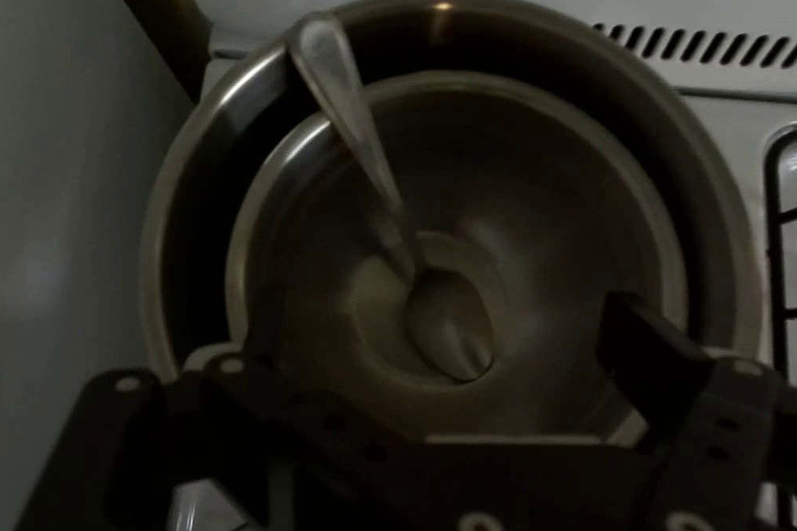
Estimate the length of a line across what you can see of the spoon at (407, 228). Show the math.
Real span ≈ 18.8 cm
Endpoints: (317, 13), (471, 379)
Span in pixels = √((471 − 317)² + (379 − 13)²) = 397 px
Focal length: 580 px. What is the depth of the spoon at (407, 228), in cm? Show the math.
Distance from the camera = focal length × real span ÷ span in pixels = 580 × 18.8 ÷ 397 = 27.5 cm
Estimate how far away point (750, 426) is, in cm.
9.1
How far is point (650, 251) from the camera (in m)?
0.228
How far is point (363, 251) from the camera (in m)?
0.289
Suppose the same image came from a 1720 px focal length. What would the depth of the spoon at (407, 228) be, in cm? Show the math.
Distance from the camera = focal length × real span ÷ span in pixels = 1720 × 18.8 ÷ 397 = 81.5 cm
